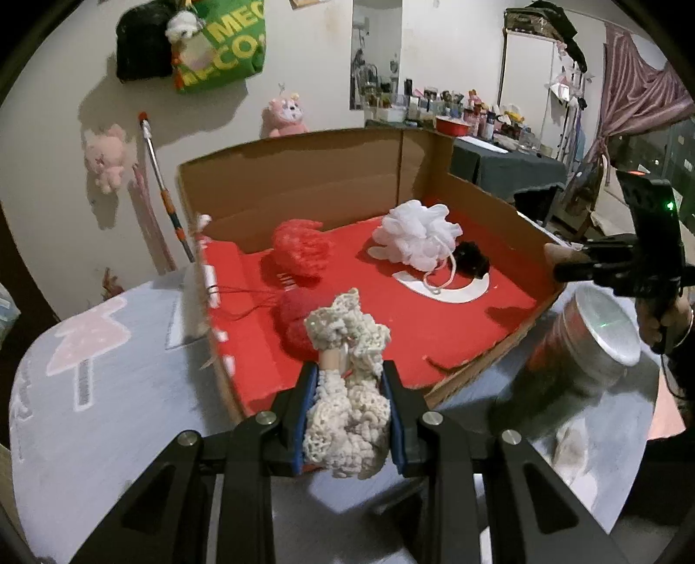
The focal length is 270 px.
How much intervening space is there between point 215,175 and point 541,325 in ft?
1.30

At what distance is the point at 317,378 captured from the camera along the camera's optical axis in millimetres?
106

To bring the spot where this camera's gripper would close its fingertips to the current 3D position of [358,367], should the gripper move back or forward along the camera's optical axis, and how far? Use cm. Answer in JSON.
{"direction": "back", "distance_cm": 2.9}

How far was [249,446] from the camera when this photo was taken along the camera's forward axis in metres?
0.06

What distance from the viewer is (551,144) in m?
1.28

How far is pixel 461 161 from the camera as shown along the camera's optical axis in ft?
2.55

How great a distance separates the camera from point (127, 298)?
25.8 centimetres

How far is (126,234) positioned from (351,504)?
4.164 feet

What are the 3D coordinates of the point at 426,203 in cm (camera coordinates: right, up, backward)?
(12.9, 16.0, -40.7)

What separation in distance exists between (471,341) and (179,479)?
0.24 m

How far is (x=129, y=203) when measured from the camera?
77.2cm

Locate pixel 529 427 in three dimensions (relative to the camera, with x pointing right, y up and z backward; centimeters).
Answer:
(12.3, -8.6, -13.5)

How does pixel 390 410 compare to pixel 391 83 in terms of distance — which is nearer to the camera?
pixel 390 410

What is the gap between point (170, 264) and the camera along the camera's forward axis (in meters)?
1.02

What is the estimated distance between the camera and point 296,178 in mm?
285

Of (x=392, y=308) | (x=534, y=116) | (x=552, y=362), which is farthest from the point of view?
(x=534, y=116)

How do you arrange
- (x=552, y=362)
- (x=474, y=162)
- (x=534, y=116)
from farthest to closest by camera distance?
1. (x=534, y=116)
2. (x=474, y=162)
3. (x=552, y=362)

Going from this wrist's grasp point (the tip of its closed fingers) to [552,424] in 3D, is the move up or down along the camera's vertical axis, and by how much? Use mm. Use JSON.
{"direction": "down", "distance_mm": 46}

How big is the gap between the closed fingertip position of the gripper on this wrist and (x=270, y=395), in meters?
0.07

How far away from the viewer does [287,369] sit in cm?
20.1

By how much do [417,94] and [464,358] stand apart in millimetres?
1486

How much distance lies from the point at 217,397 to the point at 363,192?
0.30 m

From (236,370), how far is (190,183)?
0.20 m

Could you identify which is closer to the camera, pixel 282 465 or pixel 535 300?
pixel 282 465

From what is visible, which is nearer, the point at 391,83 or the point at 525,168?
the point at 525,168

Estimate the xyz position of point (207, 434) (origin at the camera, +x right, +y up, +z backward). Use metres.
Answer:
(-0.107, -0.102, -0.163)

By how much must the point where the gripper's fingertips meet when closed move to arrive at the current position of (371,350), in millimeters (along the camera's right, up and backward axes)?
(9, 16, 30)
